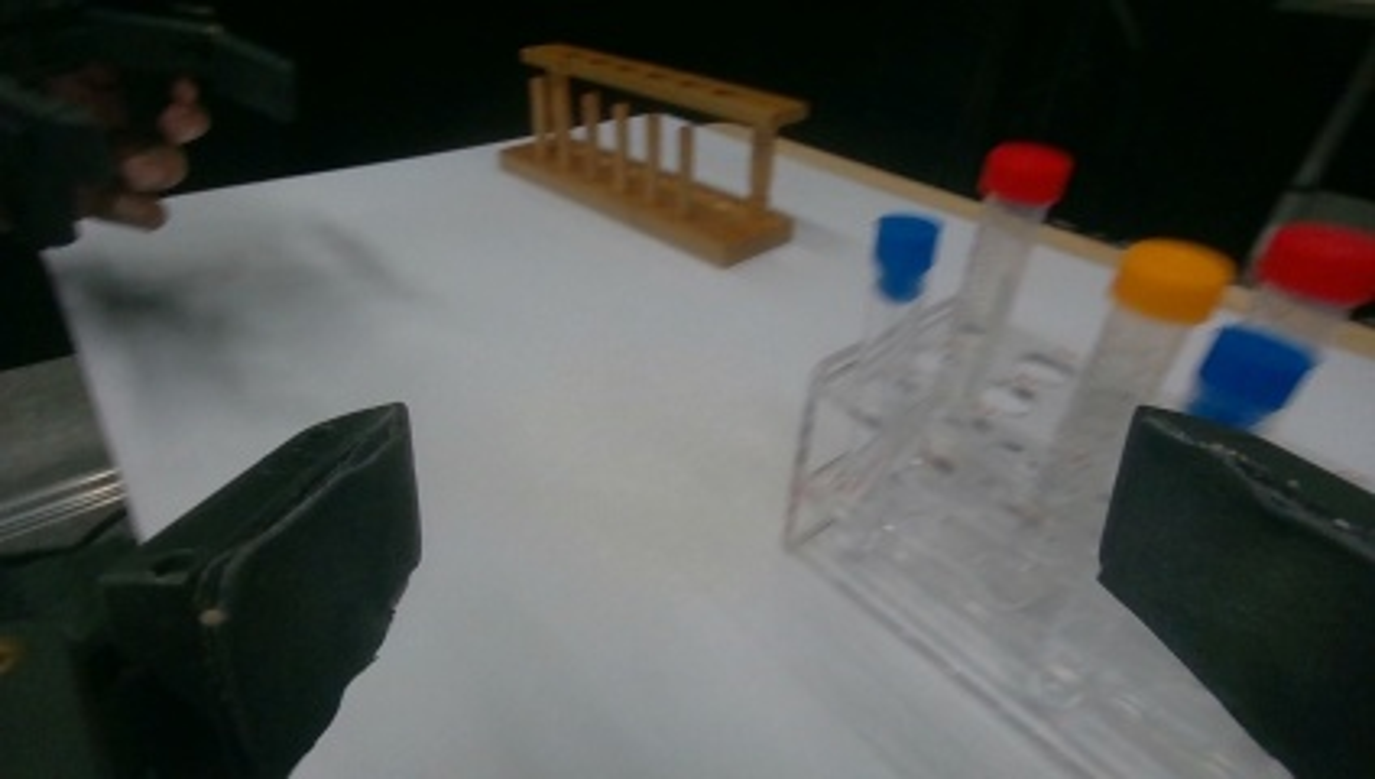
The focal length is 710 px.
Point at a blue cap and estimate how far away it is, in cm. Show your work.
Location: (903, 245)
Opposite edges: (898, 301), (909, 214)
Size in pixels = √((909 - 898)² + (301 - 214)²) = 88 px
Physical size ≈ 2.2 cm
Depth = focal length · physical size / size in pixels = 710 · 2.2 / 88 = 17.8 cm
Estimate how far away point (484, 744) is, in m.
0.182
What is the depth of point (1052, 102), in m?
1.442
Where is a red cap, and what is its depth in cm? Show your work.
Location: (1029, 167)
Opposite edges: (987, 162), (1066, 182)
Size in pixels = √((1066 - 987)² + (182 - 162)²) = 81 px
Physical size ≈ 2.1 cm
Depth = focal length · physical size / size in pixels = 710 · 2.1 / 81 = 18.4 cm
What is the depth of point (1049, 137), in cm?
150.8
